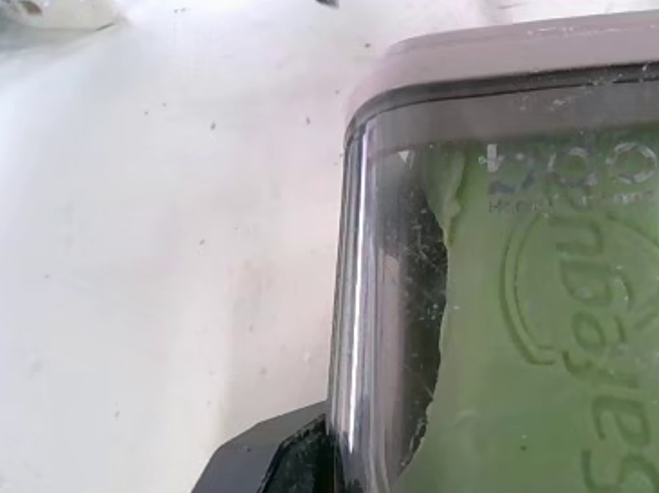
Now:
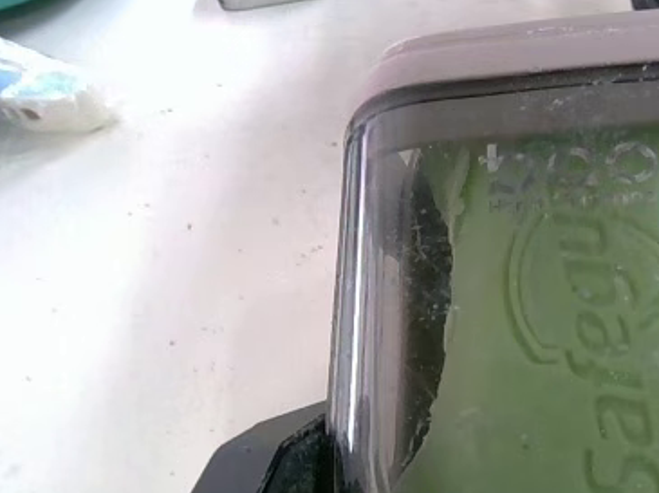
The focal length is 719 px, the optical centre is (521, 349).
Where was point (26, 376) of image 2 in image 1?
[41, 274]
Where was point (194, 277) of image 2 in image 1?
[218, 176]
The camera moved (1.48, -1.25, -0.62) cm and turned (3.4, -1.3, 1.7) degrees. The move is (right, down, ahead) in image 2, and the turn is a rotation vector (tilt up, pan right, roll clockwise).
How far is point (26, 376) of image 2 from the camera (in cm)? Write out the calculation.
In image 1: (41, 274)
Lens distortion: too large to triangulate
Depth by eye ≈ 19.5 cm
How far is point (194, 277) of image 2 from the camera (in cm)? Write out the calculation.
In image 1: (218, 176)
Lens distortion: small
With the camera's turn undone = (218, 176) rotated by (-3.4, 1.3, -1.7) degrees = (236, 231)
Disparity in y = 231 - 277 = -46 px
Pixels from centre = 231 - 349 = -118 px
Depth = (focal length * move down - pixels from centre * move ahead) / disparity = (719 * (-1.25) - (-118) * (-0.62)) / (-46) = (-898.75 - 73.16) / (-46) = -971.91 / (-46) = 21.1 cm
